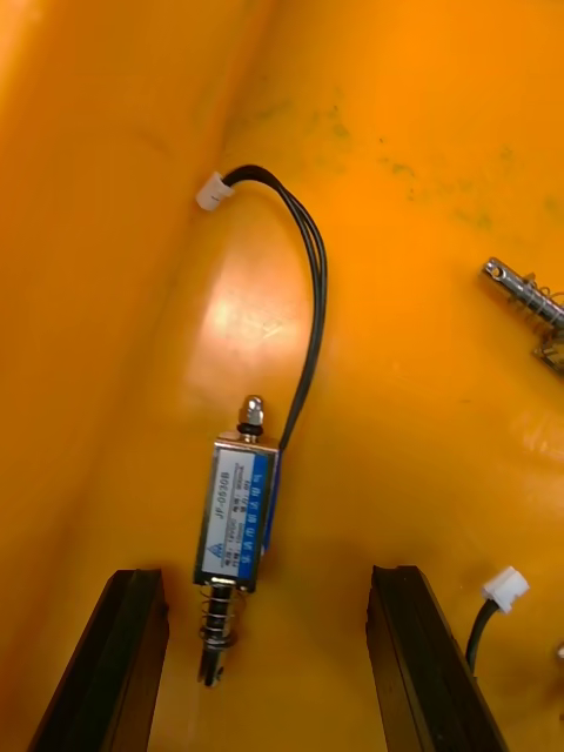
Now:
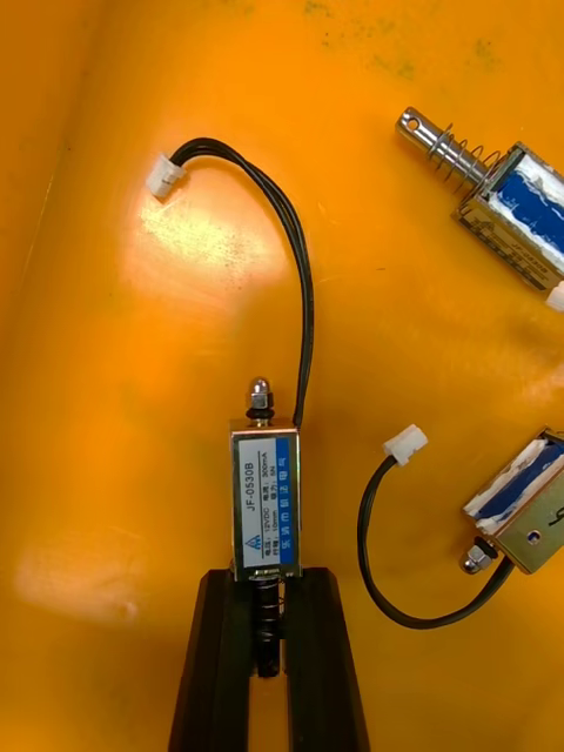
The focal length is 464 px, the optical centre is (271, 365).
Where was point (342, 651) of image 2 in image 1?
on the gripper
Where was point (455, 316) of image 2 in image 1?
[539, 449]
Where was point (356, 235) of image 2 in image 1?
[441, 370]
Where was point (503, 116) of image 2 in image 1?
out of view
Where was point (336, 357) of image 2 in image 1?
[422, 489]
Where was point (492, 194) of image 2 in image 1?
out of view
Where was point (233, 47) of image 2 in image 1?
[327, 200]
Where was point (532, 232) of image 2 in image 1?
out of view
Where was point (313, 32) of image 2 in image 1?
[399, 189]
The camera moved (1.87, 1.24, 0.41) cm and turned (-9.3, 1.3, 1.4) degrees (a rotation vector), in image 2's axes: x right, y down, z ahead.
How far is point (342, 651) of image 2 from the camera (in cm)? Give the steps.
Match in image 1: it moves with the camera, so can't triangulate
Depth: about 7.8 cm
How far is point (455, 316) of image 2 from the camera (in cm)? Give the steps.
Match in image 1: (539, 449)
Lens distortion: small
Corrected for the turn = (539, 449) rotated by (9.3, -1.3, -1.4) degrees = (522, 366)
Shift in x = 522 - 455 = 67 px
Pixels from centre = 522 - 271 = 251 px
Depth = (focal length * move right - pixels from centre * move ahead) / shift = (464 * 1.87 - 251 * 0.41) / 67 = (867.68 - 102.91) / 67 = 764.77 / 67 = 11.4 cm
